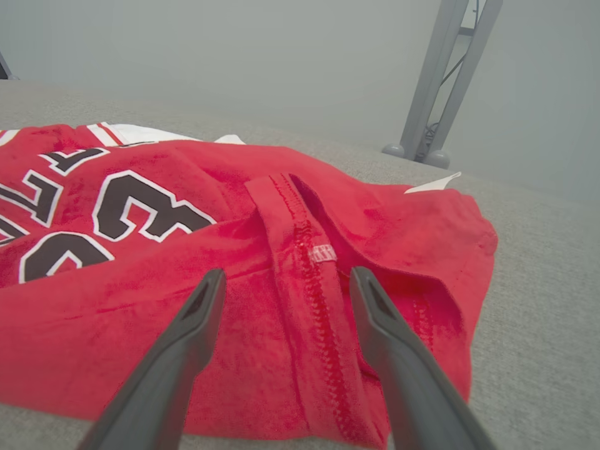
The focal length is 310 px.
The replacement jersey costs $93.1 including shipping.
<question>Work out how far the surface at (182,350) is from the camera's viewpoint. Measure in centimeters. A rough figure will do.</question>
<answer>7 centimeters.</answer>
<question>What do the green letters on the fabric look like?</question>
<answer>The letters are black with white outlines.</answer>
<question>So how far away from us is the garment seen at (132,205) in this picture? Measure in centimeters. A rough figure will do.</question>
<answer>16 centimeters.</answer>
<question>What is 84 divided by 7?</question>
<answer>84 divided by 7 is 12.</answer>
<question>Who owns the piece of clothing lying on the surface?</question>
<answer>Can't tell from the photo.</answer>
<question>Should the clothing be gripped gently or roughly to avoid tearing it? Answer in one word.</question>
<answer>Gently</answer>
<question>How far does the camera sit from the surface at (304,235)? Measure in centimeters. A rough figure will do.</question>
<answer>12 centimeters.</answer>
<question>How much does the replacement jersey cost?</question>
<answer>The replacement jersey costs $93.1.</answer>
